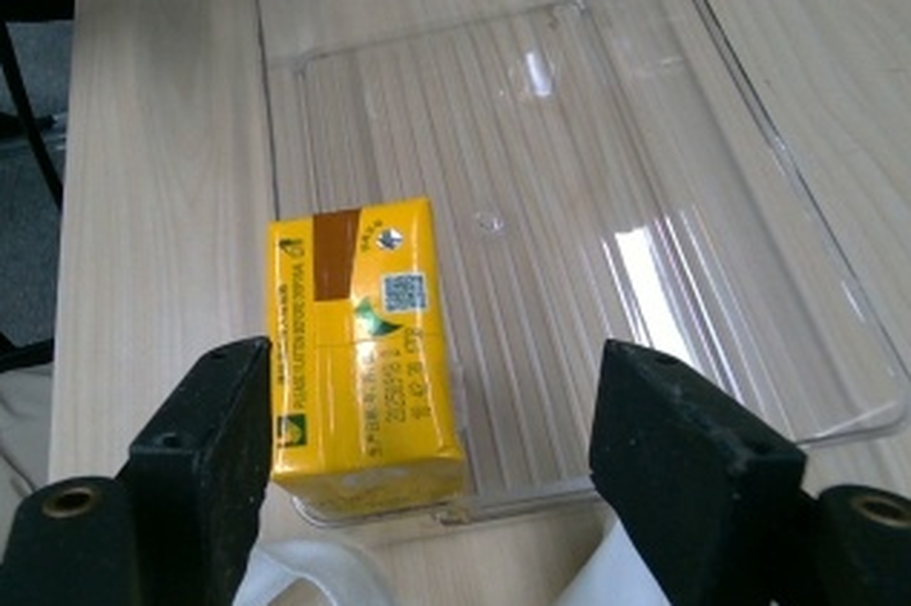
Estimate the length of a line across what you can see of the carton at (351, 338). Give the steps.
Actual span ≈ 7.5 cm
Edge pixels: (335, 211), (375, 513)
Apparent span = √((375 − 335)² + (513 − 211)²) = 305 px
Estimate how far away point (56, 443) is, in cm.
26.3
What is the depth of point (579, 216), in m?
0.268
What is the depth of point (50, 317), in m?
1.065
